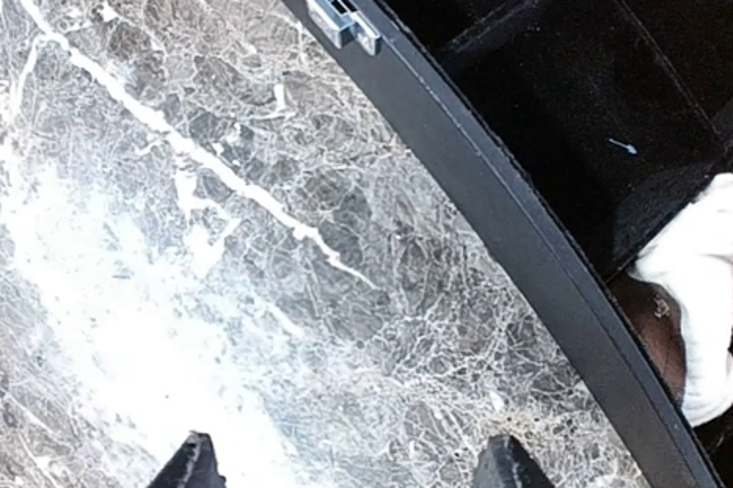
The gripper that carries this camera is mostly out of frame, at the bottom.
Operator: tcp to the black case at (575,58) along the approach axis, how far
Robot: 6 in
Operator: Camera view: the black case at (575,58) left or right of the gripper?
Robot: Right
